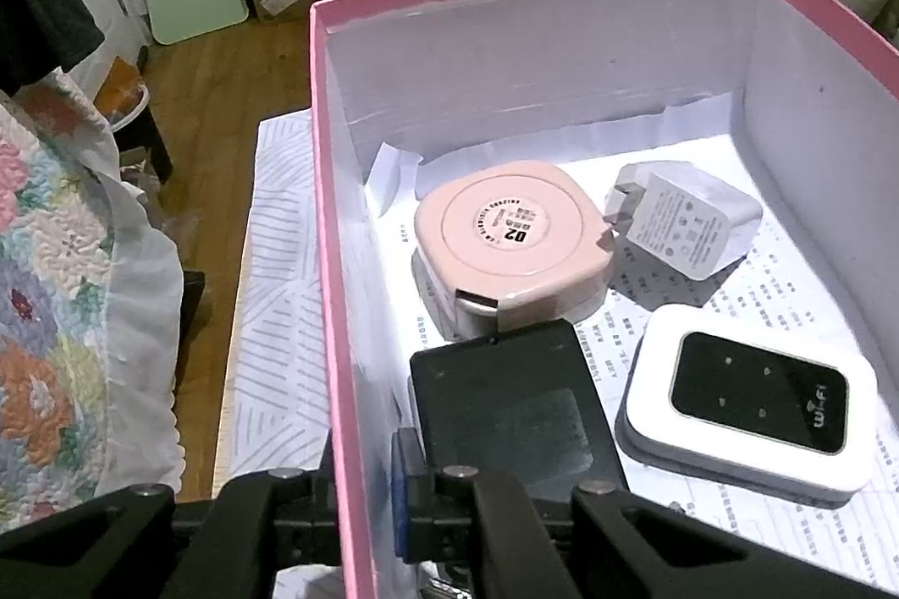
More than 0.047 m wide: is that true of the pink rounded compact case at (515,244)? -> yes
